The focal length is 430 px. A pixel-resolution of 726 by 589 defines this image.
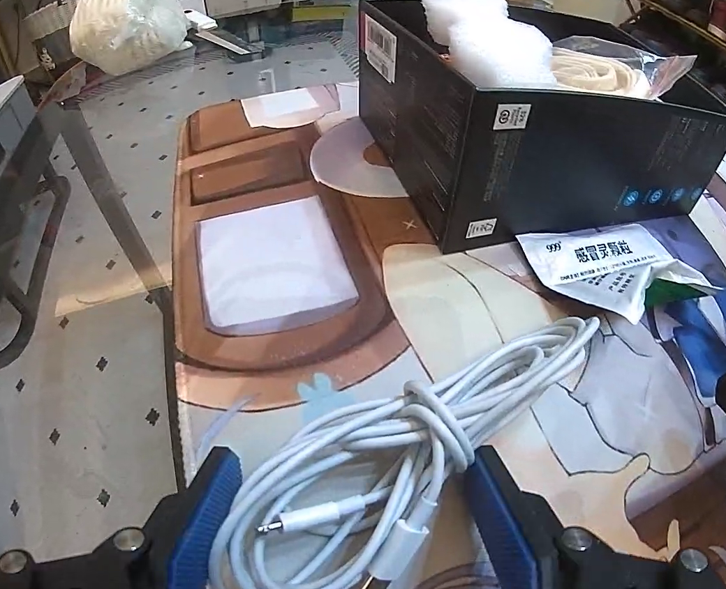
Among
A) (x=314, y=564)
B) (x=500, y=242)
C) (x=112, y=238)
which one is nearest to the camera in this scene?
(x=314, y=564)

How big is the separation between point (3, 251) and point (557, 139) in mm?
299

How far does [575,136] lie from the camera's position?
13.8 centimetres

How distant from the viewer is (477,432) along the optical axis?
113 millimetres

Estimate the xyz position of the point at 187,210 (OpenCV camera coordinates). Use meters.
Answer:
(-0.082, -0.041, 0.187)

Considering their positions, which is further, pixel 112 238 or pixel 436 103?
pixel 112 238

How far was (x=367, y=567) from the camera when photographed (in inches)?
3.70

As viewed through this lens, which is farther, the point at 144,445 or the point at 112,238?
the point at 112,238

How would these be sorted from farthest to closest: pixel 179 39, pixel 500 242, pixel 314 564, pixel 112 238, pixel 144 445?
pixel 112 238 > pixel 144 445 > pixel 179 39 > pixel 500 242 > pixel 314 564

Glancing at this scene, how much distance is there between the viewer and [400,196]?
0.19 m

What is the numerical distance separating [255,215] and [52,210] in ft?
3.32

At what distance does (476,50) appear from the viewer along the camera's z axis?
0.14 m

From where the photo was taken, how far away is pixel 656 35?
1.16 m

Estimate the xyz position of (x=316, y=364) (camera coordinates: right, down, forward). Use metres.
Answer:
(-0.015, 0.023, 0.140)

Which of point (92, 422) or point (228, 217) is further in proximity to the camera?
point (92, 422)

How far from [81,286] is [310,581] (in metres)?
0.83

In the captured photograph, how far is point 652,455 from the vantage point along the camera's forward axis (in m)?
0.12

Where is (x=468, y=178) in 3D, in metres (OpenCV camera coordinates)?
(0.036, -0.040, 0.141)

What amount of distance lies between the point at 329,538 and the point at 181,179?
0.596ft

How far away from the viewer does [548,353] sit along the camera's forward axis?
0.450 ft

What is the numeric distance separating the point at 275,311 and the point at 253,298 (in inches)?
0.43

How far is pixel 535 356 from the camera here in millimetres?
132

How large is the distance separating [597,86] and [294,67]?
220mm
